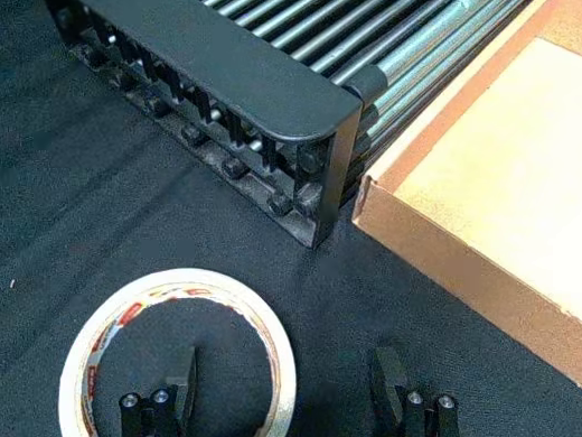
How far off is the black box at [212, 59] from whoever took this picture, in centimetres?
approx. 15.1 cm
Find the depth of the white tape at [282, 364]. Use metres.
approx. 0.172 m
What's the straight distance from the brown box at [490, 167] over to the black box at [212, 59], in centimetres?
approx. 16.1 cm
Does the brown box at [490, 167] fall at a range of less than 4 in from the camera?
no
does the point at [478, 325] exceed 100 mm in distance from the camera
yes
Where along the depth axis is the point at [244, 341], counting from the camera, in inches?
approx. 7.3 in
